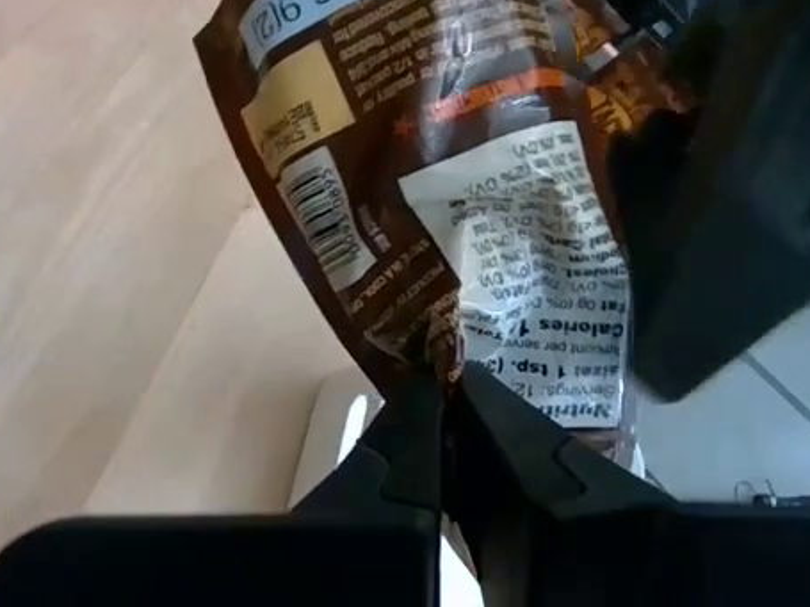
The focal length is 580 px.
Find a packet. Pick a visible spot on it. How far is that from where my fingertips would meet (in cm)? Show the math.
Where the fingertips would meet: pixel (435, 388), depth ≈ 10.9 cm
Packet: pixel (403, 102), depth ≈ 10.1 cm
Ahead = object depth - fingertip depth = 10.1 - 10.9 = -0.8 cm
Right of the fingertips ≈ -0.6 cm
Down from the fingertips ≈ -5.1 cm
Total distance = √(ahead² + right² + down²) = √((-0.8)² + (-0.6)² + (-5.1)²) = 5.2 cm
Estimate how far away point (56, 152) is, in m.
0.285
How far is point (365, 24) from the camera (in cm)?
10.1
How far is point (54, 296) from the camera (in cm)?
26.6
